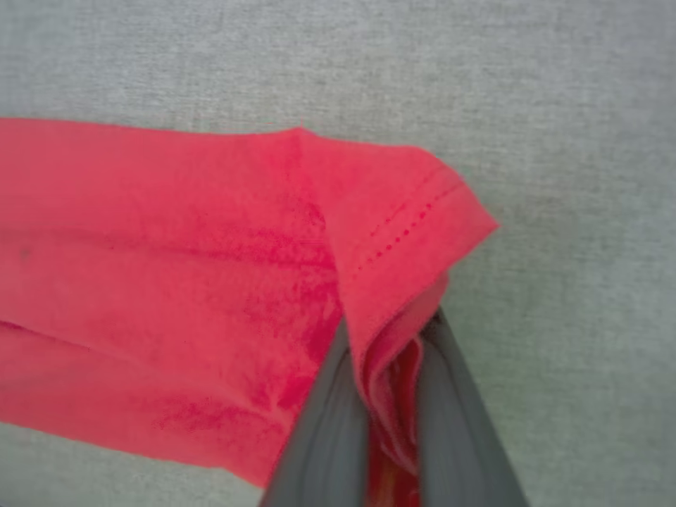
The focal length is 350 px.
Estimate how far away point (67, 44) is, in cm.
14.3
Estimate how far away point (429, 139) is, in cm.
12.4
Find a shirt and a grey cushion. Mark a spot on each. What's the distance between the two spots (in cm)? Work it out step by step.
Shirt: at (151, 282), depth: about 12.9 cm
Grey cushion: at (644, 210), depth: about 11.6 cm
Difference in the image plane: about 17.9 cm
Depth difference = 12.9 - 11.6 = 1.3 cm
Total distance = sqrt(difference in the image plane^2 + depth difference^2) = sqrt(17.9^2 + 1.3^2) = 17.9 cm
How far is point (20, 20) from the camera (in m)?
0.15
